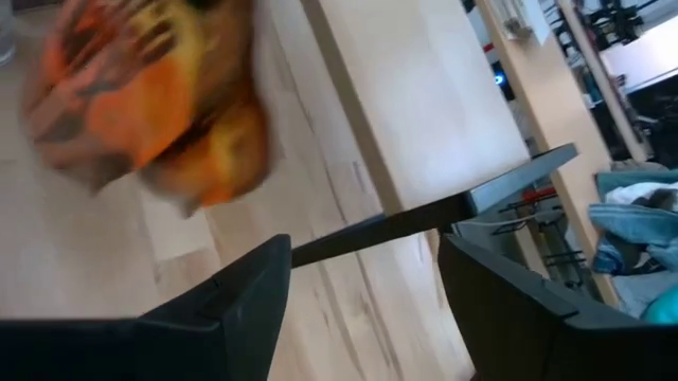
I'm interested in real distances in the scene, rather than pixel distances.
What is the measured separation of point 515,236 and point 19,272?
2518mm

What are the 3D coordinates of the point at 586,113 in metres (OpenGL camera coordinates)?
(0.996, 0.307, -1.363)

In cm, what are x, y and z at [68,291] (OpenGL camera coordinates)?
(-15.1, -5.7, -19.1)

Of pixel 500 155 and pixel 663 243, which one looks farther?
pixel 663 243

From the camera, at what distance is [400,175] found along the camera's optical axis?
6.69 inches

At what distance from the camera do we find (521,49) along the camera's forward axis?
1.034 meters

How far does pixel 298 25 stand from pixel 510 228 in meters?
2.359

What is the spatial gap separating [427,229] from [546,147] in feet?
3.022

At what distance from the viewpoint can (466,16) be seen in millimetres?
314

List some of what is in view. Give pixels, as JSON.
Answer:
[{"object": "packet", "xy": [148, 95]}]

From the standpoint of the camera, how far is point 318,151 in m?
0.349

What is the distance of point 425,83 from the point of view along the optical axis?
21.8 centimetres

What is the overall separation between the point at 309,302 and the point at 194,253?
0.103m

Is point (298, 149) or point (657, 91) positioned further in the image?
point (657, 91)

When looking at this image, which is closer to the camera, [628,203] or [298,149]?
[298,149]

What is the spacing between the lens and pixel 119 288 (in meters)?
0.207

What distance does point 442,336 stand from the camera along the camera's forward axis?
38.1 centimetres

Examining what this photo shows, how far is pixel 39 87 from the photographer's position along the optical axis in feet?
0.692
